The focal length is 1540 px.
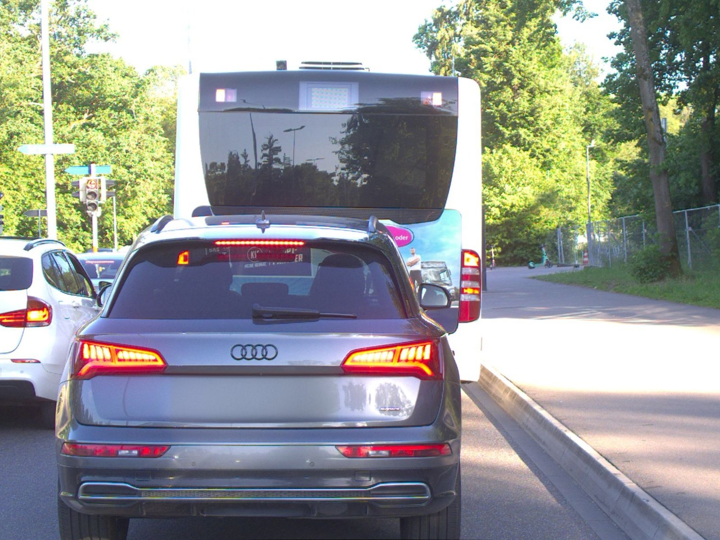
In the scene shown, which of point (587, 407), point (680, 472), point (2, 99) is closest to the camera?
point (680, 472)

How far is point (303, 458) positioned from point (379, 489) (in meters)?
0.35

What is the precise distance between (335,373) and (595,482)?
11.1 feet

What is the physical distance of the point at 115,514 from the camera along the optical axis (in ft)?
21.5

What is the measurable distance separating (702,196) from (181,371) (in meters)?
46.6

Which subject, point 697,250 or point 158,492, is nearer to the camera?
point 158,492

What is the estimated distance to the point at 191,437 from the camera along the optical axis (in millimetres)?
6540

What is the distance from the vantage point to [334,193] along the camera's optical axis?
12.3m

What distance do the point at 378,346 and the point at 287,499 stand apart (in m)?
0.74

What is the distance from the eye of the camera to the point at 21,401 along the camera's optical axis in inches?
459

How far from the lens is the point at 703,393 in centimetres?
1329

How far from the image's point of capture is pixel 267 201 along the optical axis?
1233 centimetres

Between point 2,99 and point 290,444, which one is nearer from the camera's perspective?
point 290,444

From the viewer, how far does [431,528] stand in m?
7.04

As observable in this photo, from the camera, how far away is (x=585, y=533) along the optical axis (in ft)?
26.8

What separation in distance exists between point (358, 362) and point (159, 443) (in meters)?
0.91

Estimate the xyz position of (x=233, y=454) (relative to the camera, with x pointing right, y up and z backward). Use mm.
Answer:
(-533, -769, -6478)

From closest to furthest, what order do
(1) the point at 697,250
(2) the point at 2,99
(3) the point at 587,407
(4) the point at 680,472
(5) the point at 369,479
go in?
(5) the point at 369,479 < (4) the point at 680,472 < (3) the point at 587,407 < (1) the point at 697,250 < (2) the point at 2,99

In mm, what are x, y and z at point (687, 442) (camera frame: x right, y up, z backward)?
(2172, -1136, -10249)

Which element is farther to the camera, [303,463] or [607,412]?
[607,412]

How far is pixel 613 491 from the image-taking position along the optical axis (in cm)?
899

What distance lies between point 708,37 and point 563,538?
3856 centimetres

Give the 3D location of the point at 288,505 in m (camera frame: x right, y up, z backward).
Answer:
(-0.30, -0.98, -6.47)
